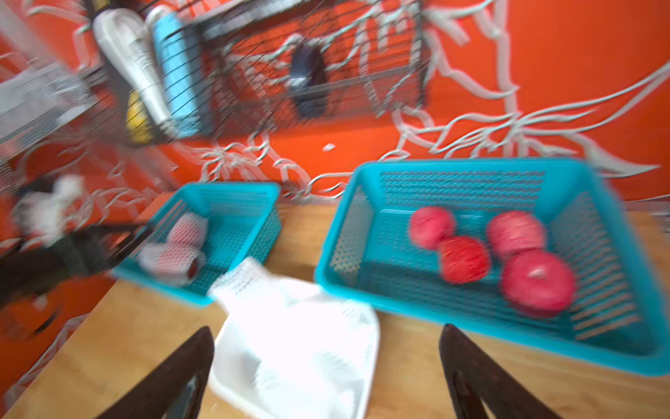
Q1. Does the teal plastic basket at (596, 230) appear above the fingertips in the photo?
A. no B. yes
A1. B

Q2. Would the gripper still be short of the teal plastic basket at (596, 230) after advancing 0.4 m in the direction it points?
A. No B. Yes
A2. A

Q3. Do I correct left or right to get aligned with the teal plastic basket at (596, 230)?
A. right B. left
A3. A

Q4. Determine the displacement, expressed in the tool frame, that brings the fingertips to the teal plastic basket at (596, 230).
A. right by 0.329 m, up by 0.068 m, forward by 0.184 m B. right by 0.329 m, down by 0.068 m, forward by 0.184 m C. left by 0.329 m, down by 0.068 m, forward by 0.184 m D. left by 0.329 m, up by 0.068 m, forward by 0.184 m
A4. B

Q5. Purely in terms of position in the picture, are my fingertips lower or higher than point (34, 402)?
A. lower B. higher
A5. B

